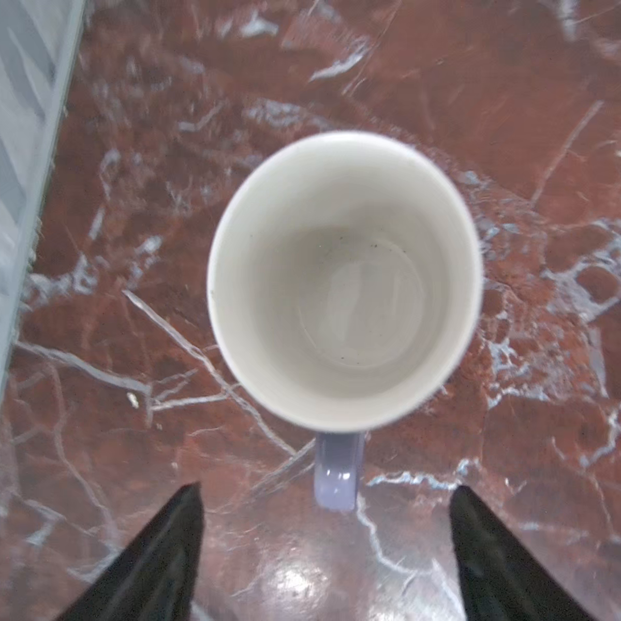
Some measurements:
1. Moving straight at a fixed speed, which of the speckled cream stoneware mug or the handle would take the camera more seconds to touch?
The speckled cream stoneware mug
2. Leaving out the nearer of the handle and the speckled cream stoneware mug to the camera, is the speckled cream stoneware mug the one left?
Yes
